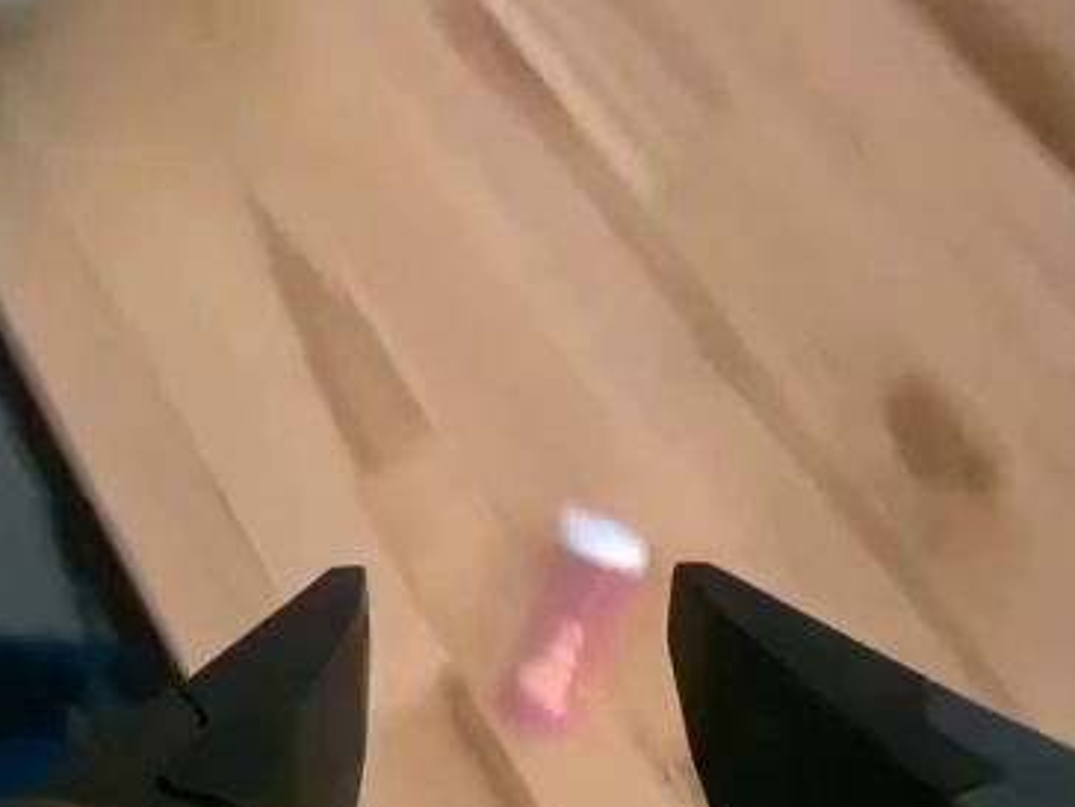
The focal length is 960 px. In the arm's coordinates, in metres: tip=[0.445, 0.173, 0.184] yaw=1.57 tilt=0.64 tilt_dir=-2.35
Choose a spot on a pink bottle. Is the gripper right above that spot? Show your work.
Pink bottle: at (556, 634)
Going straight down, the gripper lands at: (781, 546)
Error right in the image ≈ -0.066 m
Error up in the image ≈ -0.028 m
Image right, in the arm's axes = (cos(yaw), sin(yaw)) = (cos(1.57), sin(1.57)) = (0.001, 1.000)
Image up, in the arm's axes = (-sin(yaw), cos(yaw)) = (-1.000, 0.001)
Move = error right × image right + error up × image up = -0.066 × (0.001, 1.000) + (-0.028) × (-1.000, 0.001) = (0.028, -0.066) m
Target = tip + move = (0.445, 0.173) + (0.028, -0.066) = (0.473, 0.107) m
Distance to move = √(0.028² + (-0.066)²) = 0.072 m
Lined up (within 0.02 m)? 0.072 ≥ 0.02, so no
